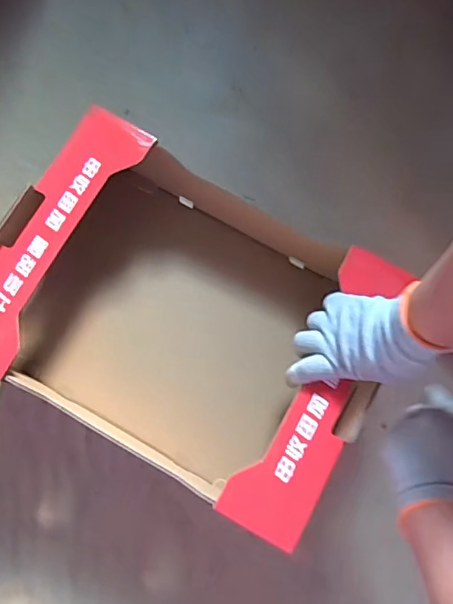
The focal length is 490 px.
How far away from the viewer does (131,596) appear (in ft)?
1.98

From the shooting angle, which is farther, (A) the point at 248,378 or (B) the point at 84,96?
(B) the point at 84,96

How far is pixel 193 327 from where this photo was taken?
0.58 m

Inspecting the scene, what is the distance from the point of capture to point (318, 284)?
607mm

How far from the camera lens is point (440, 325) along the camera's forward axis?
38.4cm

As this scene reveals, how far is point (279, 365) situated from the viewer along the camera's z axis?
56.9 cm

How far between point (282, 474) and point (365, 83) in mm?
686

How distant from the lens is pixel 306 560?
634 millimetres

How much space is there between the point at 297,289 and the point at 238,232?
0.10m

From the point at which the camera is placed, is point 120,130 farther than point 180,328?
No

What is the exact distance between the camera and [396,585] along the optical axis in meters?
0.64

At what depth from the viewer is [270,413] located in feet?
1.84

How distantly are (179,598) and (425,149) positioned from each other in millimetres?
733

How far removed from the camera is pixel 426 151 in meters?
0.79

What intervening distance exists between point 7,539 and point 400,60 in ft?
3.15

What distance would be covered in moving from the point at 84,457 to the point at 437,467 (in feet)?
1.42

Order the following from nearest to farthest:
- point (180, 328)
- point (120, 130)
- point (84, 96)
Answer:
1. point (120, 130)
2. point (180, 328)
3. point (84, 96)

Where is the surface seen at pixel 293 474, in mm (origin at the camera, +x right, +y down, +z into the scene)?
(62, 162, 461)

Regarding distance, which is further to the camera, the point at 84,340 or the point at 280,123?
the point at 280,123

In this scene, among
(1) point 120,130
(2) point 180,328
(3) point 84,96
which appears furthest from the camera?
(3) point 84,96

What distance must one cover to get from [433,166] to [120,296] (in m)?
0.52

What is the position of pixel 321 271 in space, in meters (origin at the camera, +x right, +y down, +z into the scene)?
(0.113, -0.036, 0.603)

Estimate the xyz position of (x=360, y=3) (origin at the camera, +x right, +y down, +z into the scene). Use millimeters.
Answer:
(235, -526, 913)
